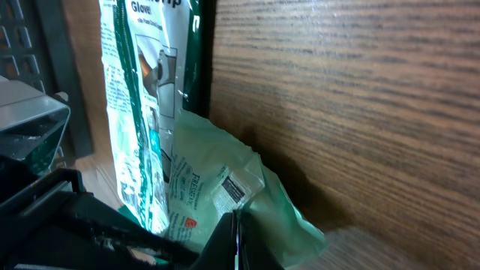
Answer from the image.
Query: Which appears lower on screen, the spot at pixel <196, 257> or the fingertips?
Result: The spot at pixel <196, 257>
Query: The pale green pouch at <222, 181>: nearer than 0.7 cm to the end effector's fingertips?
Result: No
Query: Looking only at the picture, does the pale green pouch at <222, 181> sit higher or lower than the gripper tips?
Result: Higher
